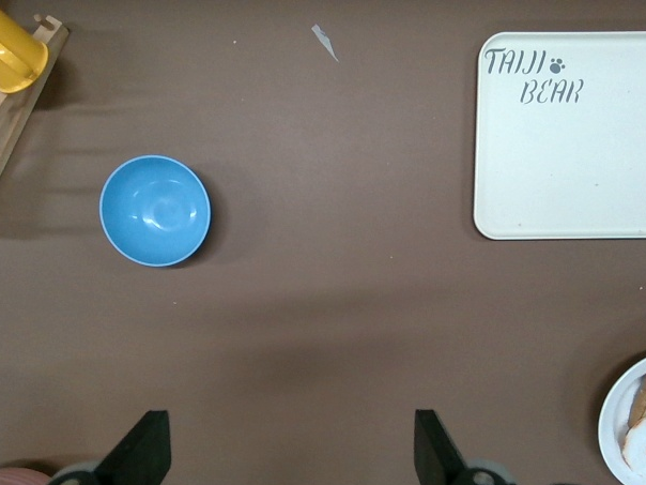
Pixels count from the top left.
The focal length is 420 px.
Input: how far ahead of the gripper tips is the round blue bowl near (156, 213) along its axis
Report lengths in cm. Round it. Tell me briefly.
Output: 38 cm in the pointing direction.
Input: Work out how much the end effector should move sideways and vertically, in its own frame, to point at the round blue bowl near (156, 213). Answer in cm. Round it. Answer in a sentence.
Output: It's 20 cm left and 9 cm up in the gripper's frame.
